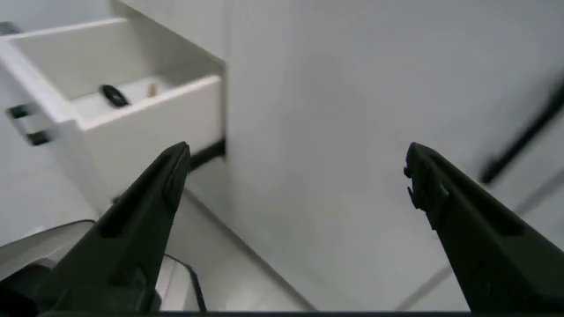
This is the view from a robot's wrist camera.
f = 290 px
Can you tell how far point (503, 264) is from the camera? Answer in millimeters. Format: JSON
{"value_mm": 68}
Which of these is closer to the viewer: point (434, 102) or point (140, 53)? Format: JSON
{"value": "point (434, 102)"}
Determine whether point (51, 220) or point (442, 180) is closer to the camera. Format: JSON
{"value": "point (442, 180)"}
